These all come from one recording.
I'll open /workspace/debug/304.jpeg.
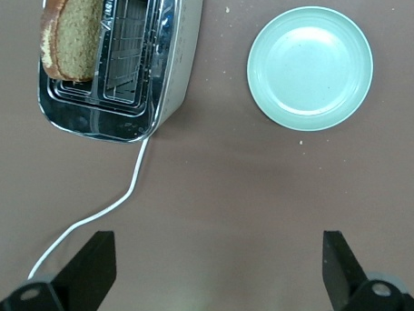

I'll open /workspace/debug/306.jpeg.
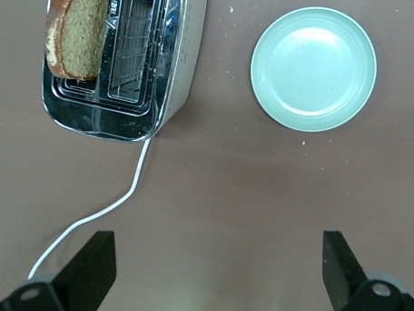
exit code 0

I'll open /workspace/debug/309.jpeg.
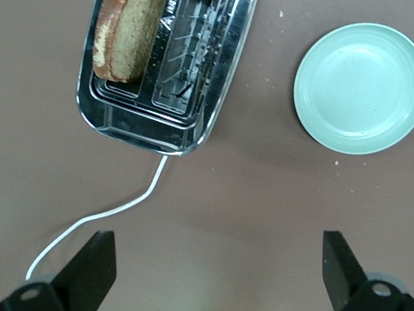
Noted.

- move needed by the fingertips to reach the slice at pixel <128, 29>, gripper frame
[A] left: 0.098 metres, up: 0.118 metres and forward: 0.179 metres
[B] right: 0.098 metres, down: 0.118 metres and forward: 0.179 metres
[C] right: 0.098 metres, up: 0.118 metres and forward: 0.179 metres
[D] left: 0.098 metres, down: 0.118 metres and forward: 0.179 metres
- [A]
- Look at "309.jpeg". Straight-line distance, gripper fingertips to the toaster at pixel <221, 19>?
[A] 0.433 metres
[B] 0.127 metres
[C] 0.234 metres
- [C]
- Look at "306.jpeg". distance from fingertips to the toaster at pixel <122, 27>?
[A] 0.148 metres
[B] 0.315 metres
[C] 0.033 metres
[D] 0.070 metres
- [B]
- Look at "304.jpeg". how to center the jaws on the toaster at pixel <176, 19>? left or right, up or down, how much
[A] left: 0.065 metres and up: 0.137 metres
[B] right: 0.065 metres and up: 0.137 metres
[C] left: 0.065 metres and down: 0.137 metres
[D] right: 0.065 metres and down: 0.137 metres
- [A]
